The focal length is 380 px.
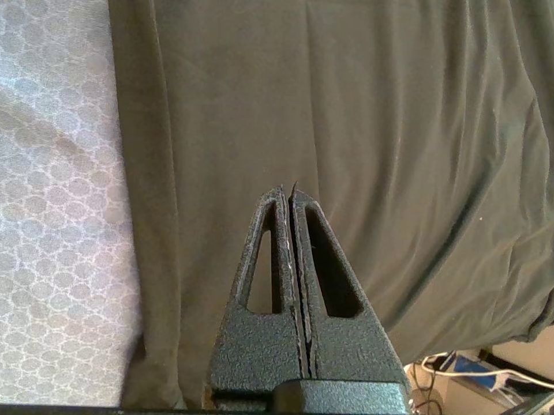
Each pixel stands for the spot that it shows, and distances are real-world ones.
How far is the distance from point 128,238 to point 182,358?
6.9cm

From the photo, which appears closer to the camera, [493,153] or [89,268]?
[89,268]

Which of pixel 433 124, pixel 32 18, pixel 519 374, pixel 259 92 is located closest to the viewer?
pixel 32 18

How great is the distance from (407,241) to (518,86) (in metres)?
0.15

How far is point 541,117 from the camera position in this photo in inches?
12.71

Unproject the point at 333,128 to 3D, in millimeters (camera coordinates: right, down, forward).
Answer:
(29, -41, 198)

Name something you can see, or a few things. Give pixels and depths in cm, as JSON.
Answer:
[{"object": "shirt", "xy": [403, 144], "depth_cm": 22.7}]

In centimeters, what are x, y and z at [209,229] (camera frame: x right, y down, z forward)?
(-3.1, 1.0, 16.8)

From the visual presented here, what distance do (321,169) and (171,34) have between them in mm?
96

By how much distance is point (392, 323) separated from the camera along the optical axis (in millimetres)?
264

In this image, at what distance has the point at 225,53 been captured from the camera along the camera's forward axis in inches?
6.22

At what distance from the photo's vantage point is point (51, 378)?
149mm

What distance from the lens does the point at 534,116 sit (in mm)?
315

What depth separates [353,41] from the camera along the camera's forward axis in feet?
0.64

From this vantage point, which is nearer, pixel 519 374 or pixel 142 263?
pixel 142 263

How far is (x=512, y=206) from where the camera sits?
0.33 m

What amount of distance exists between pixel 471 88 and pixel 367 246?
5.22 inches

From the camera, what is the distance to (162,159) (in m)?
0.15
